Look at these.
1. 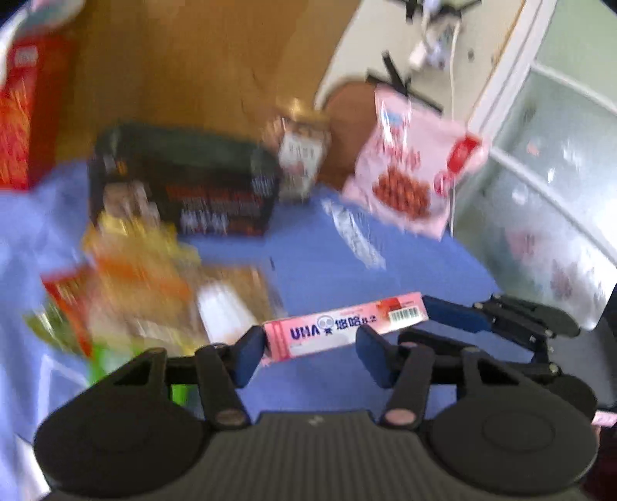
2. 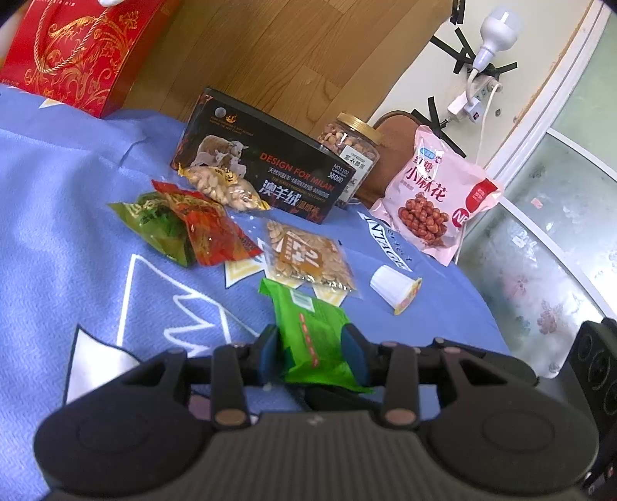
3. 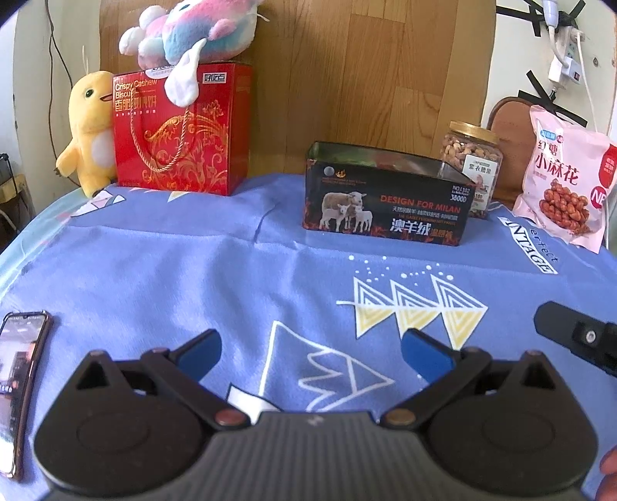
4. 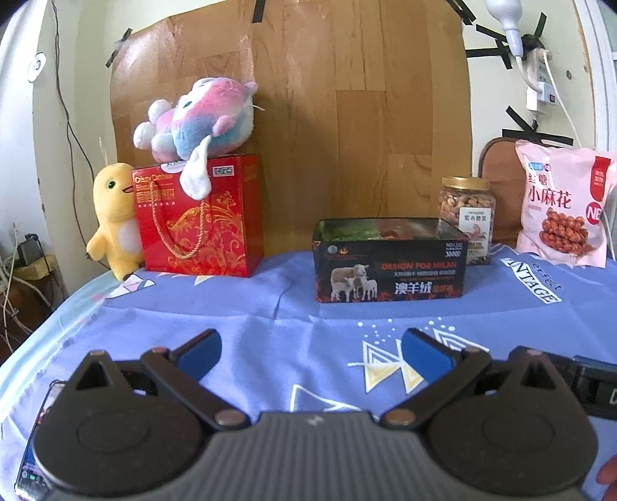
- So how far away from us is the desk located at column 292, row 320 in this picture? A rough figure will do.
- approx. 13 inches
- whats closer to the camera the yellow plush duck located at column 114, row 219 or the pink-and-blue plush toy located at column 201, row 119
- the pink-and-blue plush toy
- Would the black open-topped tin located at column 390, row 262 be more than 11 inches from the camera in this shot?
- yep
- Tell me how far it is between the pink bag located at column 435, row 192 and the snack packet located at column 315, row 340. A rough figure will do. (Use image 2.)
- approx. 19 inches
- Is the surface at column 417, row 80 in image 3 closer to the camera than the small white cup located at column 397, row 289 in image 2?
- nope
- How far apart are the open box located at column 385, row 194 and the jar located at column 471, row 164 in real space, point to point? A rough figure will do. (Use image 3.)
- approx. 8 inches
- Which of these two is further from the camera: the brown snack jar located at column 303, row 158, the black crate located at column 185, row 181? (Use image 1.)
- the brown snack jar
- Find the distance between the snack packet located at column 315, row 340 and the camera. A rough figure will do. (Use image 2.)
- approx. 6 inches
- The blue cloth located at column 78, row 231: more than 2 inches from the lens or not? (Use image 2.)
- yep
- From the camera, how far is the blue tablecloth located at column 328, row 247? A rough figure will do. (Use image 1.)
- approx. 14 inches
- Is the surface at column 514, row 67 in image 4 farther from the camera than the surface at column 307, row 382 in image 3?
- yep
